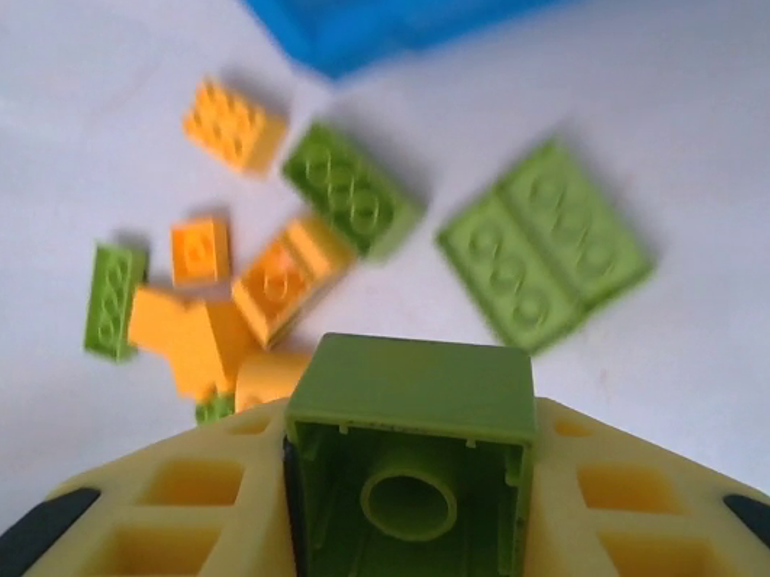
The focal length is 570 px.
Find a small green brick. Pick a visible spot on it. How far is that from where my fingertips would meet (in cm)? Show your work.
Where the fingertips would meet: pixel (409, 432), depth: about 9.4 cm
Small green brick: pixel (119, 271), depth: about 32.1 cm
Forward = object depth - fingertip depth = 32.1 - 9.4 = 22.7 cm
Right of the fingertips: about -16.1 cm
Down from the fingertips: about -0.9 cm
Straight-line distance = sqrt(forward^2 + right^2 + down^2) = sqrt(22.7^2 + (-16.1)^2 + (-0.9)^2) = 27.8 cm
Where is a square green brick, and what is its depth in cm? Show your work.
Position in the image: (573, 225)
Edge pixels: (522, 160), (624, 289)
Span in pixels = sqrt((624 - 522)^2 + (289 - 160)^2) = 164 px
Actual span: about 6.2 cm
Distance from the camera = focal length * actual span / span in pixels = 570 * 6.2 / 164 = 21.5 cm
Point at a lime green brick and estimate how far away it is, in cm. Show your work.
Position in the image: (531, 308)
Edge pixels: (459, 216), (555, 338)
Span in pixels = sqrt((555 - 459)^2 + (338 - 216)^2) = 155 px
Actual span: about 6.1 cm
Distance from the camera = focal length * actual span / span in pixels = 570 * 6.1 / 155 = 22.4 cm
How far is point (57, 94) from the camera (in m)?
0.378
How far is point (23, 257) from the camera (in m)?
0.382
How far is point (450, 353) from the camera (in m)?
0.085
